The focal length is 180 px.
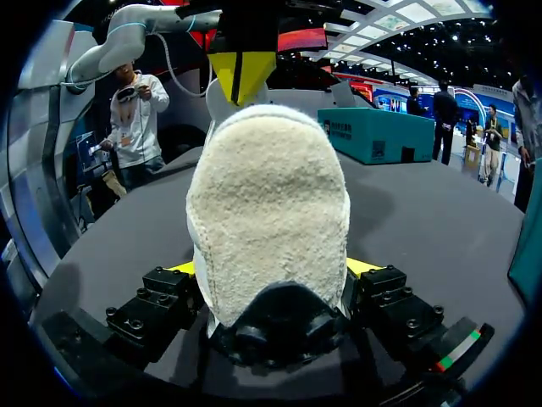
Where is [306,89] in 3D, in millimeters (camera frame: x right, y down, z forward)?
(465, -1589, 2344)

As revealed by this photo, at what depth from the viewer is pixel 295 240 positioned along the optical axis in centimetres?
6.0

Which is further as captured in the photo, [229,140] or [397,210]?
[397,210]

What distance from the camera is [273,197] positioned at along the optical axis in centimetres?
6.0

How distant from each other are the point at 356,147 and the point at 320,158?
0.431m

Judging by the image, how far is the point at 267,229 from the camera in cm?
6.0

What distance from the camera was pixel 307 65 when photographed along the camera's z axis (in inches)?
86.21

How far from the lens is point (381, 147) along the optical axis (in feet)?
1.246

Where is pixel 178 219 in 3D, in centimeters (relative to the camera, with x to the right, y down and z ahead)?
(-14.1, 3.5, 23.3)

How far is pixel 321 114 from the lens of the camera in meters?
0.633

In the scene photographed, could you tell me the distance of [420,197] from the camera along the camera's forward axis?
0.232m

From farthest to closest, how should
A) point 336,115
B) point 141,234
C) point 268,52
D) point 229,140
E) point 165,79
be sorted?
1. point 165,79
2. point 336,115
3. point 141,234
4. point 268,52
5. point 229,140

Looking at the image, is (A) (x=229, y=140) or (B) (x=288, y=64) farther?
(B) (x=288, y=64)

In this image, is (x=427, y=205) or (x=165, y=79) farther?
(x=165, y=79)

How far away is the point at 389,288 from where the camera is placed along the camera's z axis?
0.205ft

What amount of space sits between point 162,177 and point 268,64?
1.556 feet

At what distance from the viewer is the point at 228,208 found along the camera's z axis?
0.198 ft

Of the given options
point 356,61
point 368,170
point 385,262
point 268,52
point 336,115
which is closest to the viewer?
point 268,52

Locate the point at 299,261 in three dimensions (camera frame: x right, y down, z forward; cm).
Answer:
(0.9, 2.4, 6.0)

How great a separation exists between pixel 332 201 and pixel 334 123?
0.551 metres

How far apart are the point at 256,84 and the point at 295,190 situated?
2.95 inches

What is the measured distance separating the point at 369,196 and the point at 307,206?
237mm
